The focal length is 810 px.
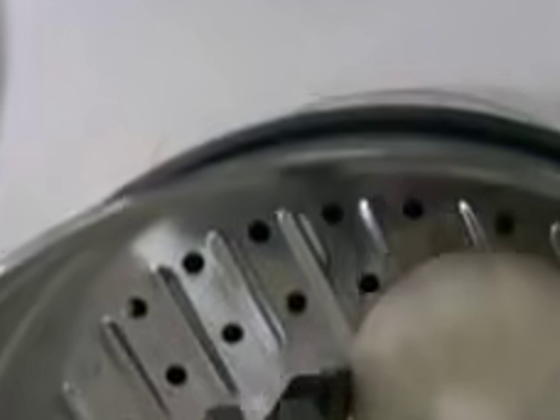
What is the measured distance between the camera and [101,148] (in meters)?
0.409

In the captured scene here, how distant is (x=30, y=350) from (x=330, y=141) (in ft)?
0.438

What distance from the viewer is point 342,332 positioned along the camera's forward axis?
0.838 ft

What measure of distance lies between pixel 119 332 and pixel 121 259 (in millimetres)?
25

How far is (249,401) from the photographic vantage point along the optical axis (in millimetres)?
265

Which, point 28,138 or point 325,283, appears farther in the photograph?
point 28,138

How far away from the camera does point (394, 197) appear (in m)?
0.242

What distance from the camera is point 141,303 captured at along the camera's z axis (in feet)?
0.870

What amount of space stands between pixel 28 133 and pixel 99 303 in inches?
6.82

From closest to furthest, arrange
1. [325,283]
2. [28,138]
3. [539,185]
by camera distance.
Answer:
[539,185] → [325,283] → [28,138]

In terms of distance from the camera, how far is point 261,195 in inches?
9.68

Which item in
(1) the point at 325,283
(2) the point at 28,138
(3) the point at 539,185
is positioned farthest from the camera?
(2) the point at 28,138

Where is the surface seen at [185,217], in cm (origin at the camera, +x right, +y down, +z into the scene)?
(-2.7, 0.2, 25.1)

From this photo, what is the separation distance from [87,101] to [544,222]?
0.244 meters

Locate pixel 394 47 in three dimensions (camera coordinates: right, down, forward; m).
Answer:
(0.054, -0.077, 0.377)

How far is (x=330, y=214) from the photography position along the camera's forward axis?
25.0cm

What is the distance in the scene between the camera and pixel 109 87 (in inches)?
15.83

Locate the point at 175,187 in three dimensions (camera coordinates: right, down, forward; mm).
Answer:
(-22, -5, 186)

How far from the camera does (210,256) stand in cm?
25.7

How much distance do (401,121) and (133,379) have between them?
0.135 meters

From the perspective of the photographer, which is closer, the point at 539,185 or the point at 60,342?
the point at 539,185
